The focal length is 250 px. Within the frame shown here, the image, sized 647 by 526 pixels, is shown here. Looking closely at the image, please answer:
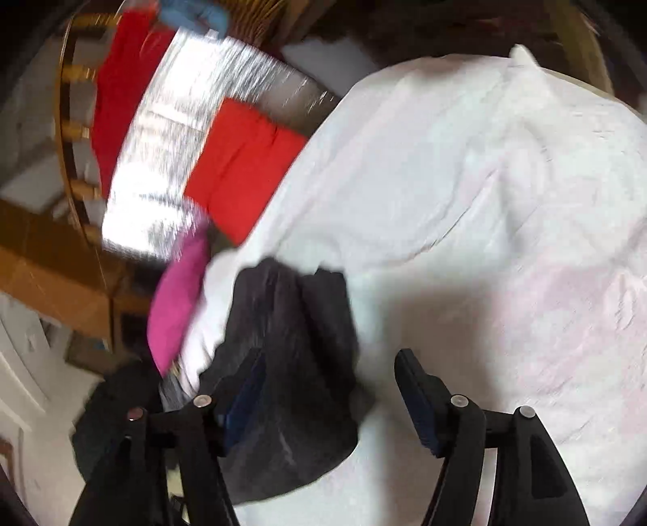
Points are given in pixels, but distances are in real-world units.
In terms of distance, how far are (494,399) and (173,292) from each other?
0.76m

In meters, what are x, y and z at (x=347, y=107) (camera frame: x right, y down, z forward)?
(0.039, -0.371, 0.427)

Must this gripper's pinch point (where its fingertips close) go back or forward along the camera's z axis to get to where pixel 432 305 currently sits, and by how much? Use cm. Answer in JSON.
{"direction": "forward", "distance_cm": 4.2}

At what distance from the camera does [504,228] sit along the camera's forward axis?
0.446 feet

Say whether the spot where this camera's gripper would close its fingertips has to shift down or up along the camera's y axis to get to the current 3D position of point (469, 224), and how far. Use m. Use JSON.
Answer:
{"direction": "up", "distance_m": 0.081}

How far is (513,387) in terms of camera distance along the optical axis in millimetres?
105

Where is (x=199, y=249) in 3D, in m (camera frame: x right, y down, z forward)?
(-0.463, -0.118, 0.792)

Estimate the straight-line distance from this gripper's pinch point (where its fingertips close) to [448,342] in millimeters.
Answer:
84

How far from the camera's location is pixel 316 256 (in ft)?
1.04

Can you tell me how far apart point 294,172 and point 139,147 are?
25.86 inches

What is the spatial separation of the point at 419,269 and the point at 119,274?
123.5 cm

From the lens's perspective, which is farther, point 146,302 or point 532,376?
point 146,302

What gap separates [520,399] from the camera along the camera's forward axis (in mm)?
98

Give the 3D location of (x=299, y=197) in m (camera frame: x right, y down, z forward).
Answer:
(-0.056, -0.163, 0.450)

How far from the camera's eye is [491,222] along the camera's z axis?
14.6 cm

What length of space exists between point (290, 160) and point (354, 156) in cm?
37.0

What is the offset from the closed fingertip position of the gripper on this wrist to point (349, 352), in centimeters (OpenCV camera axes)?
(1.7, 2.5, 8.4)

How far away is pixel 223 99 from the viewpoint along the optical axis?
605mm

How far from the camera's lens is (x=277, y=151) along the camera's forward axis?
62.7cm

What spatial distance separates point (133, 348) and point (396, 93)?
128.8 centimetres

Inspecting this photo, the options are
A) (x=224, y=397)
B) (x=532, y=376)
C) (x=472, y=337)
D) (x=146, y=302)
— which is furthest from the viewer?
(x=146, y=302)

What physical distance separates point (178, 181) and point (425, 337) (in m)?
0.97

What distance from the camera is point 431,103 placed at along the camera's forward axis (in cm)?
22.2

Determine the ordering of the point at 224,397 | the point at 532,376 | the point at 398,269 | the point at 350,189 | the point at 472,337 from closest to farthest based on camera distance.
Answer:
the point at 224,397 < the point at 532,376 < the point at 472,337 < the point at 398,269 < the point at 350,189

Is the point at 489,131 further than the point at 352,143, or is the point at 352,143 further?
the point at 352,143

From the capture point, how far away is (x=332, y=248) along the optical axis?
0.29 m
